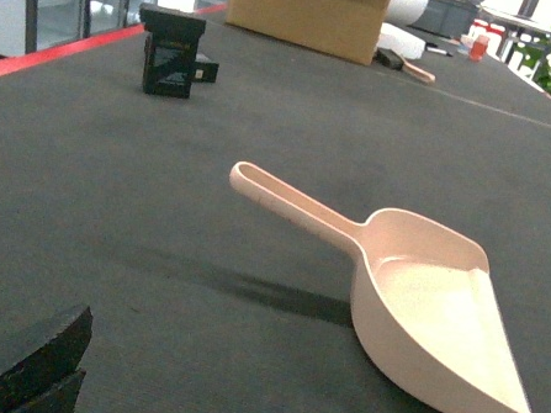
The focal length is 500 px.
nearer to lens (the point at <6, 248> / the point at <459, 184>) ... The point at <6, 248>.
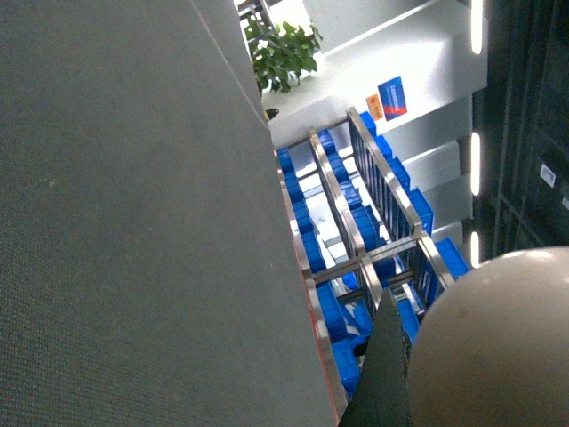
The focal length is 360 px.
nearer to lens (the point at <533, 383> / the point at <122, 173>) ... The point at <533, 383>.
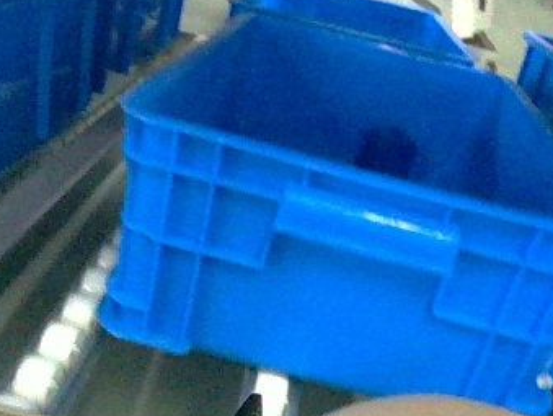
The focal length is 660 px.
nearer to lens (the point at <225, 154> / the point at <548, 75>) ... The point at <225, 154>.
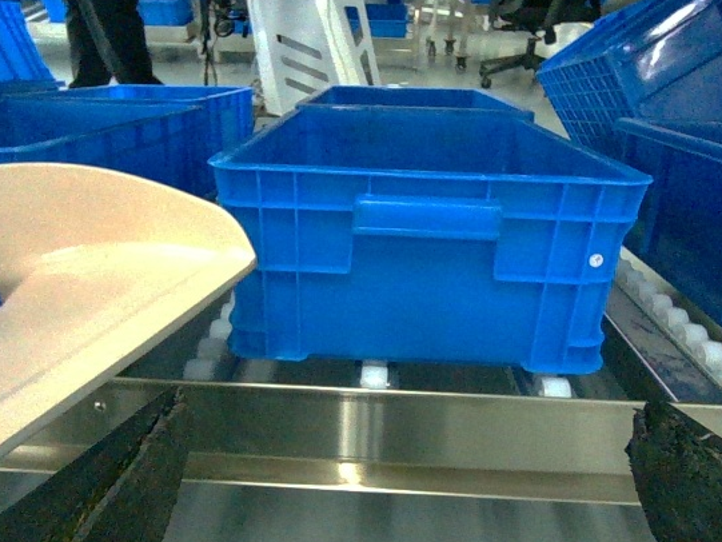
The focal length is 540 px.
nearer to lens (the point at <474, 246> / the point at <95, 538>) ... The point at <95, 538>.
